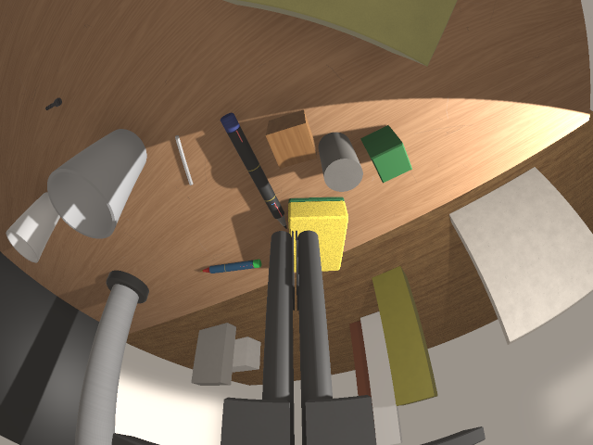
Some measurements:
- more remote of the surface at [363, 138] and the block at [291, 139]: the surface at [363, 138]
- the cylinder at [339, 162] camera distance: 19.0 centimetres
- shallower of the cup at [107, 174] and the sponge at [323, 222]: the cup
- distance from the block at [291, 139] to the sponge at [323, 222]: 9.8 centimetres
